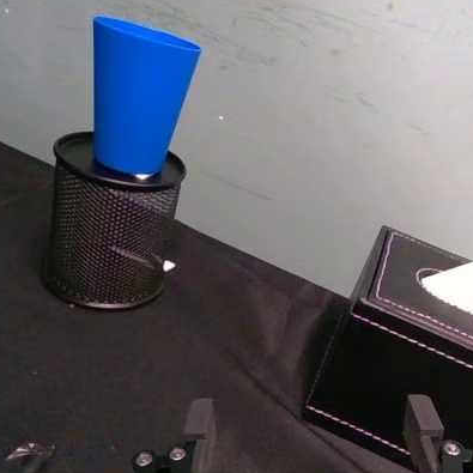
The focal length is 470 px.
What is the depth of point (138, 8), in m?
0.678
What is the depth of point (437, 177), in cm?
62.2
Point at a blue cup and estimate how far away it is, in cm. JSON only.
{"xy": [145, 66], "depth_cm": 25.9}
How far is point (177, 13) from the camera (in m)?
0.661
